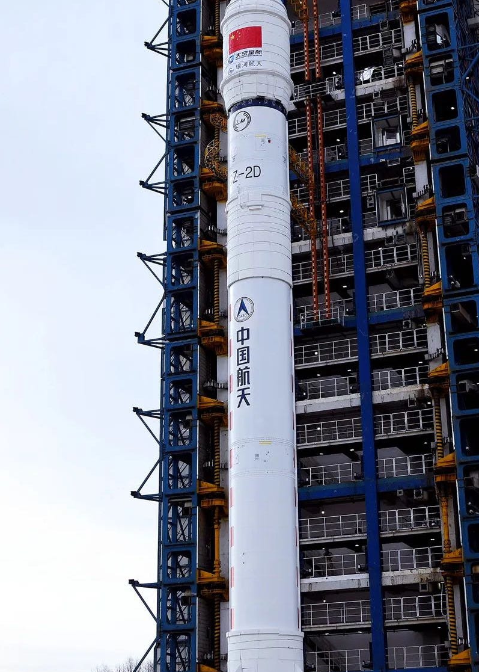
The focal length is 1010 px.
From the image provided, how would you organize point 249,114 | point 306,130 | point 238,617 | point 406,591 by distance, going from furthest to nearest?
point 306,130 > point 406,591 > point 249,114 > point 238,617

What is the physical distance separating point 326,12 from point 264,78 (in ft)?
96.1

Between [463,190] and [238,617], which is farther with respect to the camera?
[463,190]

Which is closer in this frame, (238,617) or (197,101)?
(238,617)

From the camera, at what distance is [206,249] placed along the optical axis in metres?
63.4

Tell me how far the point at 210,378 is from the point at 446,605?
19.9 metres

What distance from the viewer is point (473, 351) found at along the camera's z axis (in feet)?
189

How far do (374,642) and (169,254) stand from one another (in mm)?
26783

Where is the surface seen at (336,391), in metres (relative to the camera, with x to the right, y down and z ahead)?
(5.97, 3.39, 61.62)

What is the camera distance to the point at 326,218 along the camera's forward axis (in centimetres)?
6277

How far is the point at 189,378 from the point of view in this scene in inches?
2406

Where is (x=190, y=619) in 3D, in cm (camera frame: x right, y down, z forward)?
(-274, 1573, 5595)

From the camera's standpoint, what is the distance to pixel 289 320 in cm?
4325

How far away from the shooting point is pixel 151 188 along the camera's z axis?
6825cm

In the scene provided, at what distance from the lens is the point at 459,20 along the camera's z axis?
64349mm

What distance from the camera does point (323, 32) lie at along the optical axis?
222 ft

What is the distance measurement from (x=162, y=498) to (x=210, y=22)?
3346 centimetres

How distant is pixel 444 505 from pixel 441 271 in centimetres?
1284

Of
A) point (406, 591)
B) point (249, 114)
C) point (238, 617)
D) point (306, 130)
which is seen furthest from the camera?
point (306, 130)

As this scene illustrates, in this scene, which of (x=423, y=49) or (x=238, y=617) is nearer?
(x=238, y=617)

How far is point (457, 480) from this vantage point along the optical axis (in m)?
51.8

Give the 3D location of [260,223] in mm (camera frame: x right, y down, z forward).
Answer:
(910, -4858, 43510)

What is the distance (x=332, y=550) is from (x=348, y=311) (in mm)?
14538
